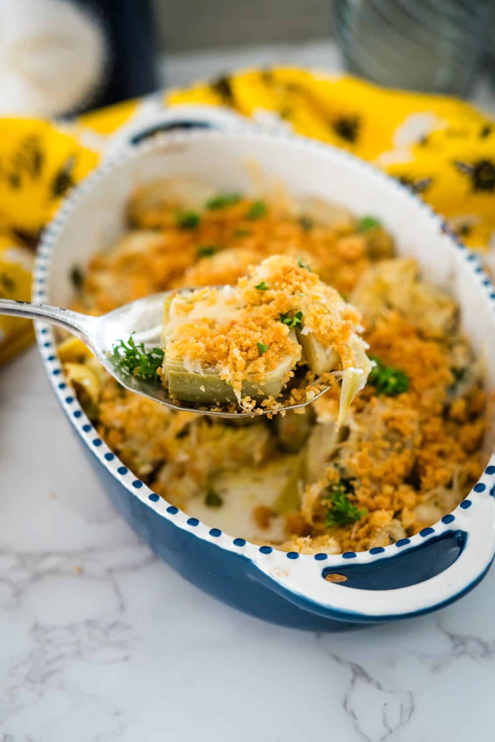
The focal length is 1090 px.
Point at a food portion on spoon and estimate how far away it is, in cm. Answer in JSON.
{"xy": [258, 342], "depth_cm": 29.6}
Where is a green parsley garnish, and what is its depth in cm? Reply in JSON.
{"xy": [137, 358], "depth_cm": 31.2}
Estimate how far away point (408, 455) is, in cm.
32.3
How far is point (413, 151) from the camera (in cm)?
42.6
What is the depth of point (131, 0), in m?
0.435
